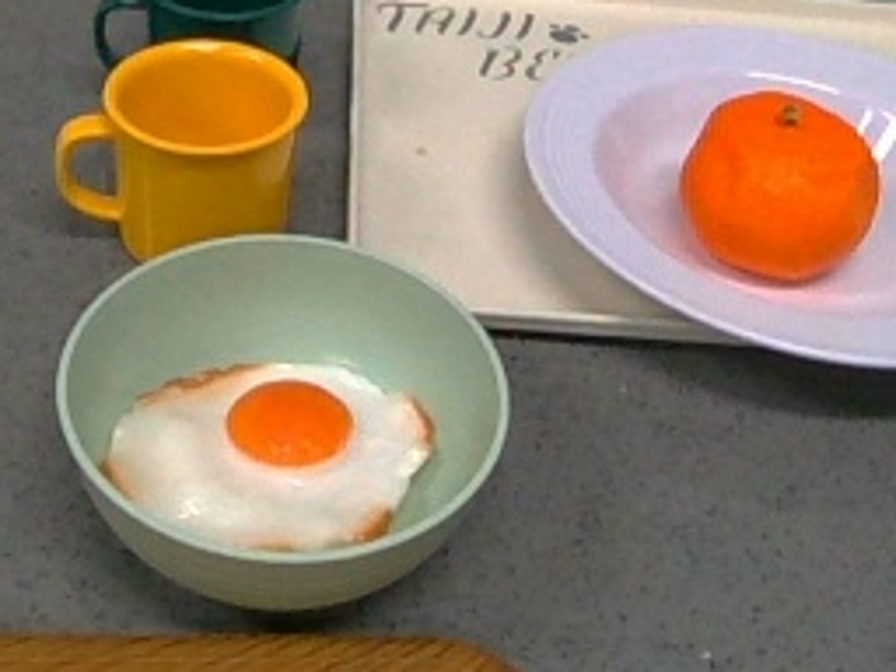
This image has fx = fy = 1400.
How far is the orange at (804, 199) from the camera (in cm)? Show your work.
Physical size ≈ 7.2 cm
Edges: (693, 144), (865, 230)
Size in the image = √((865 − 693)² + (230 − 144)²) = 192 px
Depth = focal length × physical size / size in the image = 1400 × 7.2 / 192 = 52.5 cm
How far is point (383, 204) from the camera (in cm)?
59.7
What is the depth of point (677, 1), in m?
0.741
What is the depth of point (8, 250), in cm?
56.1
